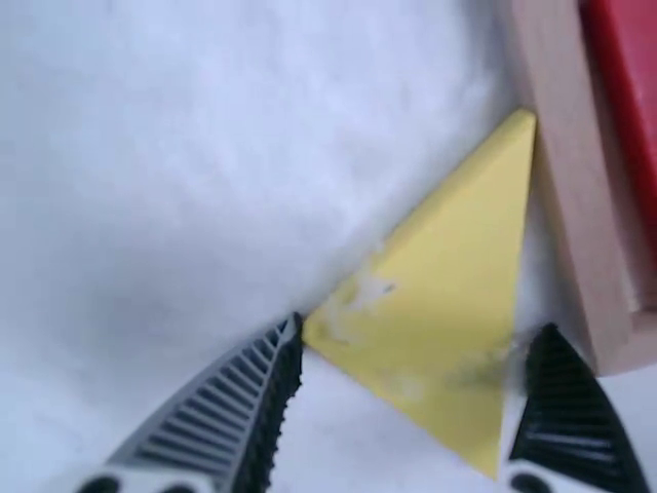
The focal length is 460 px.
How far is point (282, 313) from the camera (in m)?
0.13
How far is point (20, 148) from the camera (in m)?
0.11
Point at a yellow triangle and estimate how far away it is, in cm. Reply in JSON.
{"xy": [432, 302], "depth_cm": 11.9}
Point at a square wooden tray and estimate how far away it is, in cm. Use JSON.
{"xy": [610, 269], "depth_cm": 11.7}
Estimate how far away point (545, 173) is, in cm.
11.0
